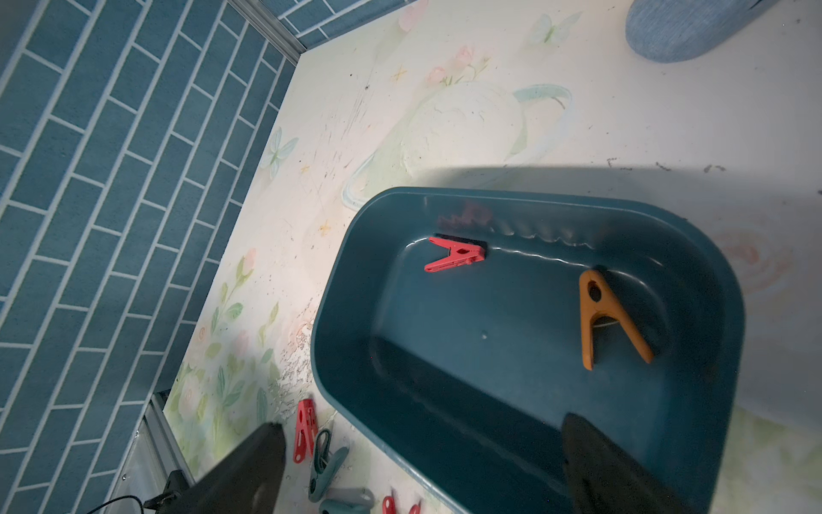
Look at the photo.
If the left and right halves of the photo were swapped, would the orange clothespin at (x=600, y=304) end up in the right half?
Options: yes | no
no
Should a gripper that must stay clear of the red clothespin at (x=306, y=416) avoid moving left from the orange clothespin at (x=600, y=304), as seen by the camera?
Options: no | yes
yes
If you swept your eyes down from the top edge of the picture, which of the orange clothespin at (x=600, y=304) or the red clothespin at (x=306, y=416) would you come to first?
Options: the orange clothespin | the red clothespin
the orange clothespin
